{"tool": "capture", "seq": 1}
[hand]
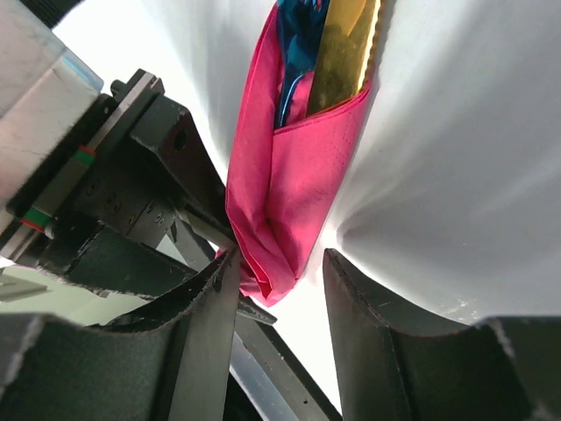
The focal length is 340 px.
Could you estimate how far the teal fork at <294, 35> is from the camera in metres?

0.109 m

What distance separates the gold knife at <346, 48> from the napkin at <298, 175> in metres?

0.057 m

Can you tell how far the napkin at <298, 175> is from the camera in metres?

0.141 m

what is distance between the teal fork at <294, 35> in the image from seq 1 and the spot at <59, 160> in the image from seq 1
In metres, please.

0.087 m

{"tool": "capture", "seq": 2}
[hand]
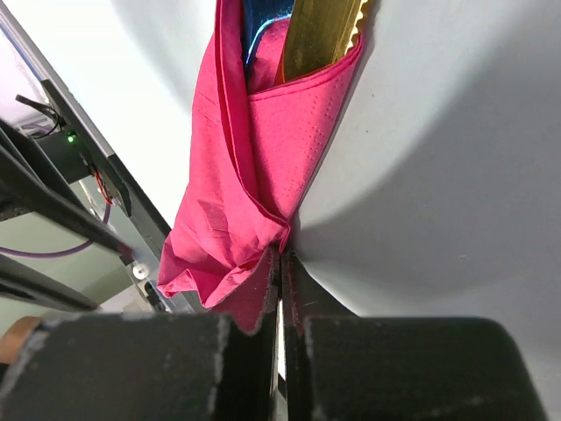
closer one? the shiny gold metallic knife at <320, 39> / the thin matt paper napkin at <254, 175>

the shiny gold metallic knife

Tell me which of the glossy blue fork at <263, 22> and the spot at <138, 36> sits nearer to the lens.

the glossy blue fork at <263, 22>

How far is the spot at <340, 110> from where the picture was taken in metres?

0.085 m

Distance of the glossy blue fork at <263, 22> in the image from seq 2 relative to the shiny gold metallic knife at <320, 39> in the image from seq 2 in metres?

0.020 m

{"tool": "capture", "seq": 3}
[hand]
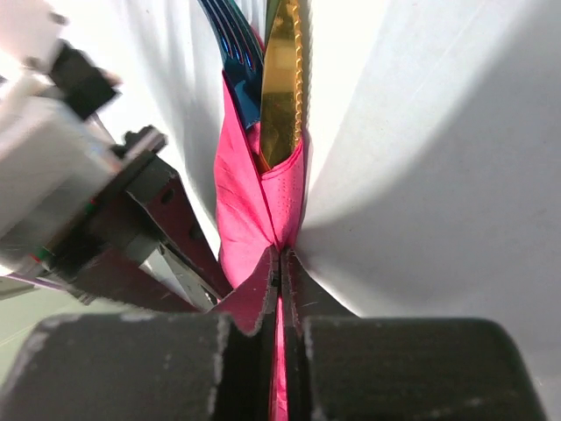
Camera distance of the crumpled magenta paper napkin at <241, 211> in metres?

0.148 m

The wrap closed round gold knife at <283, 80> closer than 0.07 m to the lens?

no

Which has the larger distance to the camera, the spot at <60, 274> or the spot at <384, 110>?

the spot at <60, 274>

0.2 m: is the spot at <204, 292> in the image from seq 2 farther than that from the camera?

no

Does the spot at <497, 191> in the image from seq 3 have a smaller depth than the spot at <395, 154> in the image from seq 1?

yes

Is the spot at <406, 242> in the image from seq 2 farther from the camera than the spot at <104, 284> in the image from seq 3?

no

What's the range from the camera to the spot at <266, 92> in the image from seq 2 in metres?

0.095 m

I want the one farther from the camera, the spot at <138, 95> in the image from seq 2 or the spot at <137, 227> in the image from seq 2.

the spot at <137, 227> in the image from seq 2

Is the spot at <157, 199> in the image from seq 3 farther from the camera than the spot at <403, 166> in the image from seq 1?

yes

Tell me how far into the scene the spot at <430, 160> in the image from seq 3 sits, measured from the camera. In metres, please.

0.073 m

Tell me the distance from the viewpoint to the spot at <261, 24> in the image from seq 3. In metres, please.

0.100 m

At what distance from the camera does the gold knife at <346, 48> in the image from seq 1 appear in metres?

0.094 m

